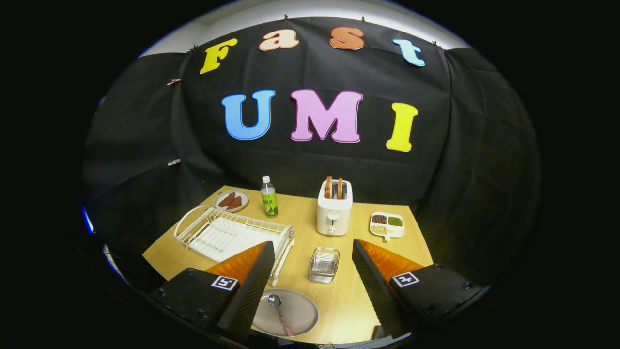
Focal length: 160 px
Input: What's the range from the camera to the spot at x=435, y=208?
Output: ~79 cm
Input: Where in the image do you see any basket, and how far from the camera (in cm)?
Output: x=324, y=264, 41 cm
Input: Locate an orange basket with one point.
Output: I can't find the orange basket in this picture.
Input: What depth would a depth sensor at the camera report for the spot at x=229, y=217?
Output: ~62 cm
